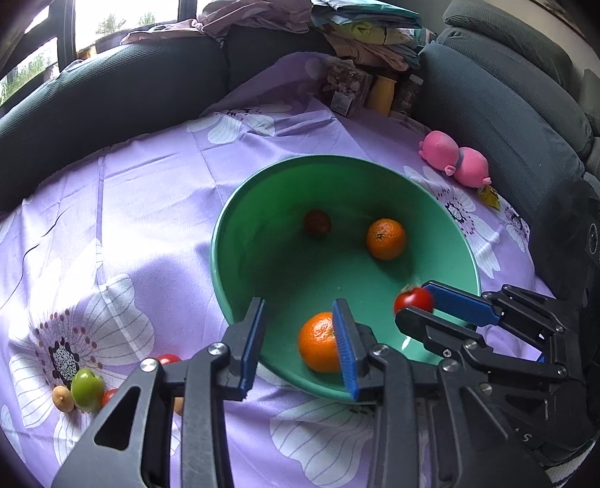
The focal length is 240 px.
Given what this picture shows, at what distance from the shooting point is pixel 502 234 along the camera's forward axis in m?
0.350

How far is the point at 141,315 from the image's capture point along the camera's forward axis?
0.154 metres

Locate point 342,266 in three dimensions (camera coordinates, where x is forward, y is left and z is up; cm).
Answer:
(22.9, -4.2, -2.2)

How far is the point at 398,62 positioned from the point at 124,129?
0.681 meters

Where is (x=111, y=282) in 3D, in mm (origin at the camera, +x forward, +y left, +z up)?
(151, 162, -33)

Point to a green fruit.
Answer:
[87,389]

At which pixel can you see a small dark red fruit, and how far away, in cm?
(318,223), 23.3 cm

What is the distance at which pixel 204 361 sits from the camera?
0.069 meters

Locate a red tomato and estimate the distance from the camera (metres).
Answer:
(413,299), 0.124 metres

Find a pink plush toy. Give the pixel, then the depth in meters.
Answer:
(456,159), 0.391 meters

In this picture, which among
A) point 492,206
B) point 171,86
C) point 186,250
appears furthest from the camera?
point 492,206

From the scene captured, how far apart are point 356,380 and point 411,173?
0.407 meters

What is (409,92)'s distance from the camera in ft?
1.641

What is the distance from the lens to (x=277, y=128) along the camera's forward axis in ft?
1.188

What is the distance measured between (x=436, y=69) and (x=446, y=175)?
0.396m

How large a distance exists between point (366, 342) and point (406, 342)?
0.126 metres

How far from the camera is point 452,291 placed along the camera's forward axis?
125 millimetres

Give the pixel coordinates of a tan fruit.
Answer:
[63, 398]

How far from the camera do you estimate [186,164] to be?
29.1 centimetres

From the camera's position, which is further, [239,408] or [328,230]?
[328,230]

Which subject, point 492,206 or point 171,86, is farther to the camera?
point 492,206

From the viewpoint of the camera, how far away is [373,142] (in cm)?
42.0

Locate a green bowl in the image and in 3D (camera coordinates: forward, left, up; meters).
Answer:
(241, 226), at (0.177, 0.046, 0.014)
